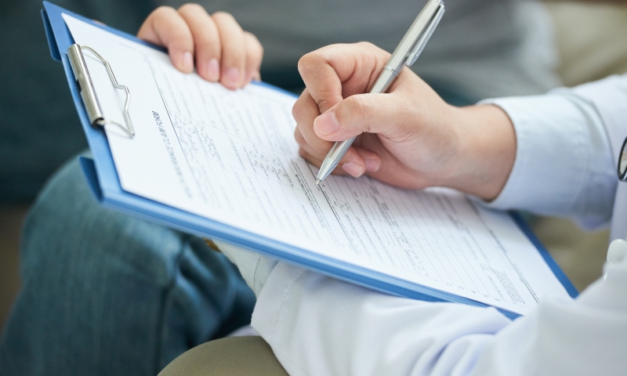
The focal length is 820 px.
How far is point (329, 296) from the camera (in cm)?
40.7
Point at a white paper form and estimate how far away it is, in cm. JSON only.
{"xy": [283, 191], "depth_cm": 42.6}
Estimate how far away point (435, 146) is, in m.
0.48
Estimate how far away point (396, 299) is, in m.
0.40
